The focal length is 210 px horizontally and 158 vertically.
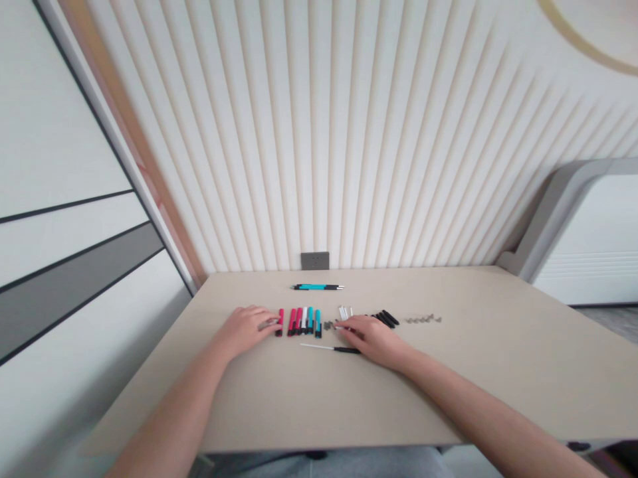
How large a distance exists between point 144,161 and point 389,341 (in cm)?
68.4

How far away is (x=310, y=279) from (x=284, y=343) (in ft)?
0.810

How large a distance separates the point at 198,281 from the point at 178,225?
26.4cm

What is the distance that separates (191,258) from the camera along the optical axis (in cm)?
62.6

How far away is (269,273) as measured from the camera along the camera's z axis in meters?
0.681

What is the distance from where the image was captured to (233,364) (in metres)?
0.367

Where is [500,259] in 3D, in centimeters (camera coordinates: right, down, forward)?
(59.7, 8.8, 73.4)

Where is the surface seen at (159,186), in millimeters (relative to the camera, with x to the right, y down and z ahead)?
(-383, -166, 480)

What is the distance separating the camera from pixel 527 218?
0.649 m

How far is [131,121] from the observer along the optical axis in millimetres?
386

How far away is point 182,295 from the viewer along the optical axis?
639mm

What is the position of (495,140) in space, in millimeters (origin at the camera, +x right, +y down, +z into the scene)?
(399, -295, 492)

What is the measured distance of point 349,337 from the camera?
402 millimetres

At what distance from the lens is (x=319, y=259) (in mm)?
668

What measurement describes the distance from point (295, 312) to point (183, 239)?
41.4 centimetres

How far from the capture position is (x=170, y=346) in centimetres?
42.1
